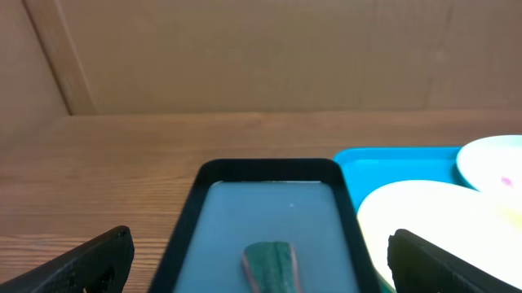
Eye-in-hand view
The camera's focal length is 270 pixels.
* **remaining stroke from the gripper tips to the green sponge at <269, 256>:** 4 in
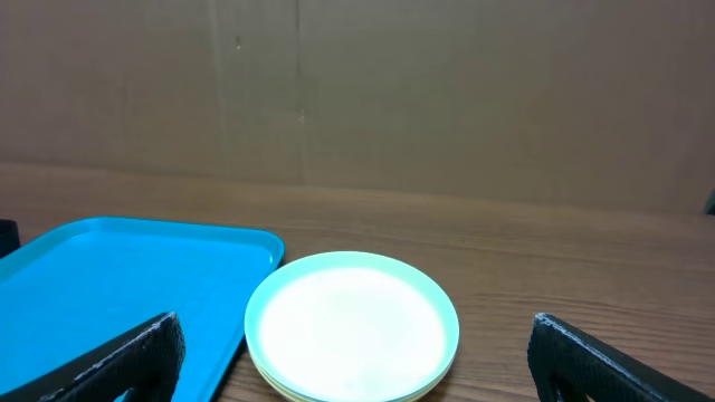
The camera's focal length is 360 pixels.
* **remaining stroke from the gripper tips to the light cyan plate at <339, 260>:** 10 in
